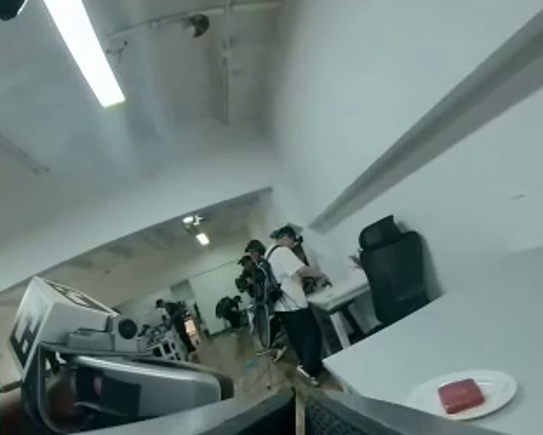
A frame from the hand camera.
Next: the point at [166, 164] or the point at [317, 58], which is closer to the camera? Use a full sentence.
From the camera's viewpoint, the closer of the point at [166, 164] and the point at [317, 58] is the point at [317, 58].
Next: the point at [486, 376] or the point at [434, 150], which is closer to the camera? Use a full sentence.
From the camera's viewpoint, the closer of the point at [486, 376] and the point at [434, 150] is the point at [486, 376].
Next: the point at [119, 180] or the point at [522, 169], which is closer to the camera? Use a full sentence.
From the camera's viewpoint, the closer of the point at [119, 180] and the point at [522, 169] is the point at [522, 169].
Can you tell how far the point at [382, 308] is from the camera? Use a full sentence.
Relative to the camera, the point at [382, 308] sits at a depth of 1.61 m.
